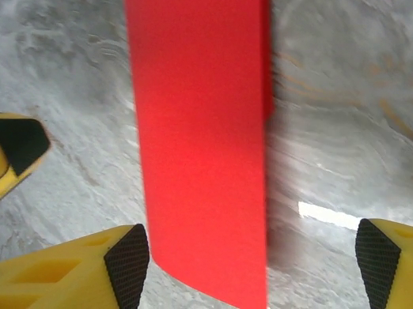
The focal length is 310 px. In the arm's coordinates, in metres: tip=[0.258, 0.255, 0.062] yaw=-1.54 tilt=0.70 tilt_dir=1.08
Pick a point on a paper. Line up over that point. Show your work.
Paper: pixel (203, 128)
Going straight down, the gripper lands at: (316, 191)
Error right in the picture ≈ -0.056 m
Error up in the picture ≈ 0.025 m
Picture right, in the arm's axes = (cos(yaw), sin(yaw)) = (cos(-1.54), sin(-1.54)) = (0.031, -1.000)
Picture up, in the arm's axes = (-sin(yaw), cos(yaw)) = (1.000, 0.031)
Move = error right * picture right + error up * picture up = -0.056 * (0.031, -1.000) + 0.025 * (1.000, 0.031) = (0.023, 0.057) m
Target = tip + move = (0.258, 0.255) + (0.023, 0.057) = (0.281, 0.312) m
Distance to move = sqrt(0.023^2 + 0.057^2) = 0.061 m
Lined up already (within 0.02 m)? 0.061 >= 0.02, so no
